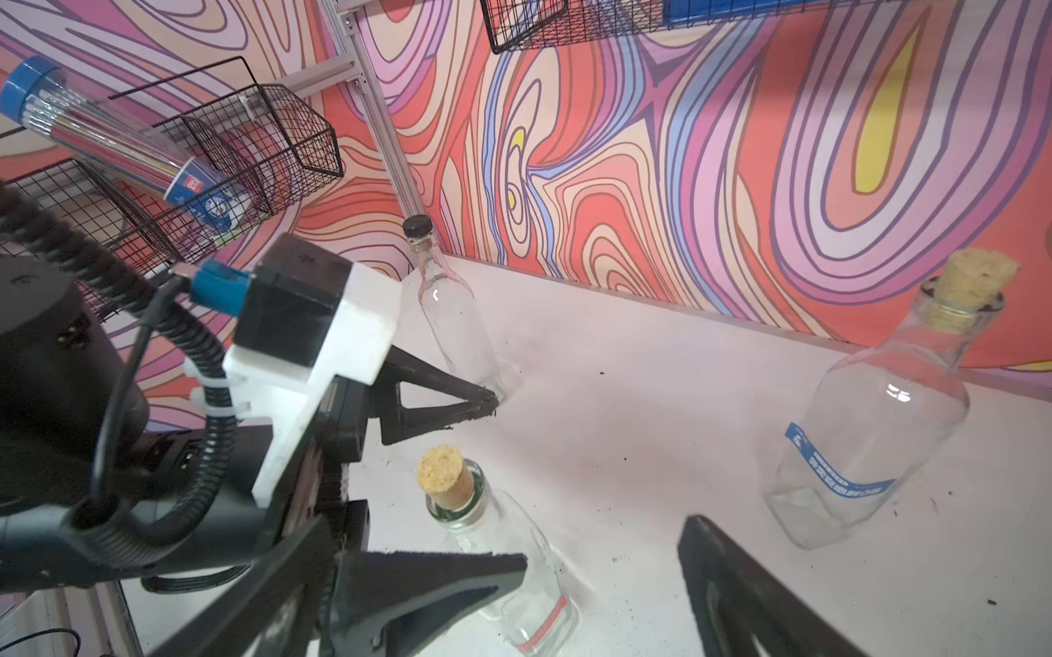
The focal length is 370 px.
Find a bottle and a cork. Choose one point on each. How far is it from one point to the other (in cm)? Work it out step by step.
Bottle: at (889, 404), depth: about 23.1 cm
Cork: at (444, 477), depth: about 17.0 cm
Gap in the image plane: about 27.0 cm
Depth gap = 23.1 - 17.0 = 6.1 cm
Distance = sqrt(gap in the image plane^2 + depth gap^2) = sqrt(27.0^2 + 6.1^2) = 27.7 cm
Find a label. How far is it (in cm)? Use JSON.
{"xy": [838, 484], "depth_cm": 26.9}
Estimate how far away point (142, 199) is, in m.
0.457
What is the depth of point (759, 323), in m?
0.556
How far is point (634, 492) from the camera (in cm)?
41.2
